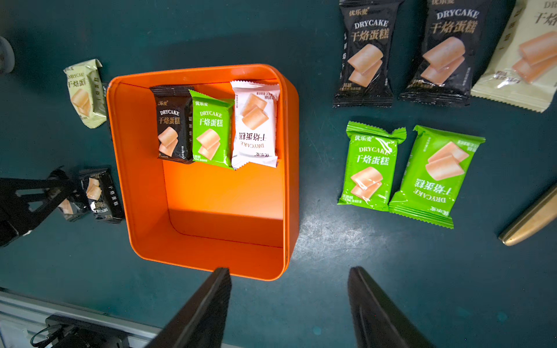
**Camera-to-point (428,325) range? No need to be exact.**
22 cm.

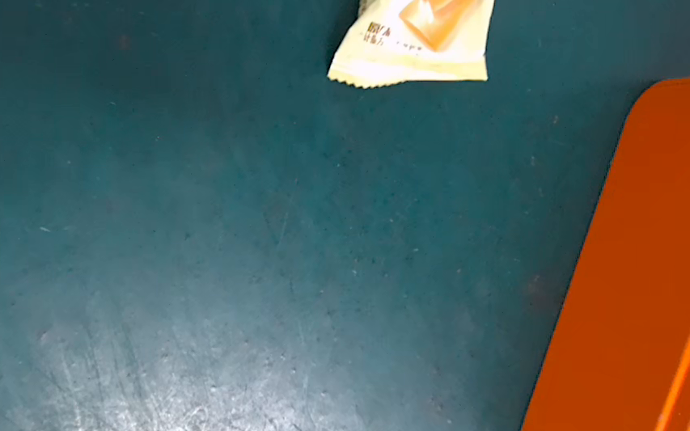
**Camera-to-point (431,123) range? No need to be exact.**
21 cm.

